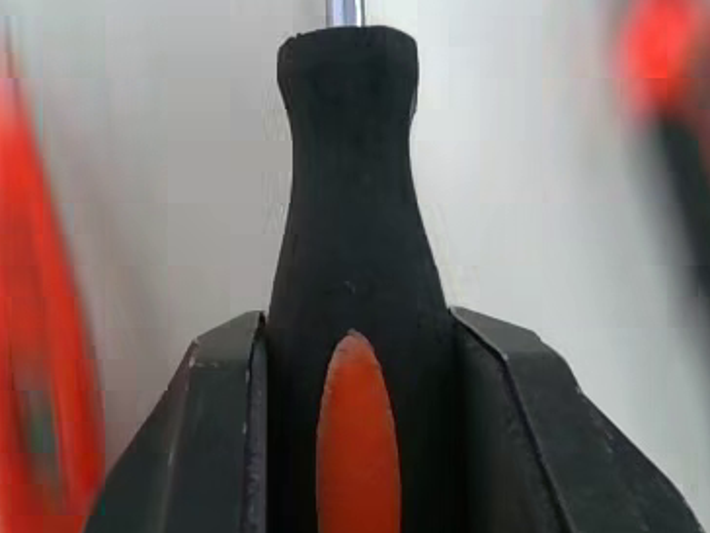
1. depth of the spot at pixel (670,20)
The depth is 5.7 in.
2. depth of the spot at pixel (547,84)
The depth is 5.5 in.
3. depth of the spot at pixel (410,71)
The depth is 3.7 in.
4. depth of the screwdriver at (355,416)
The depth is 3.1 in.
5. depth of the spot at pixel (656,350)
The depth is 5.2 in.
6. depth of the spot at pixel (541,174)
The depth is 5.3 in.
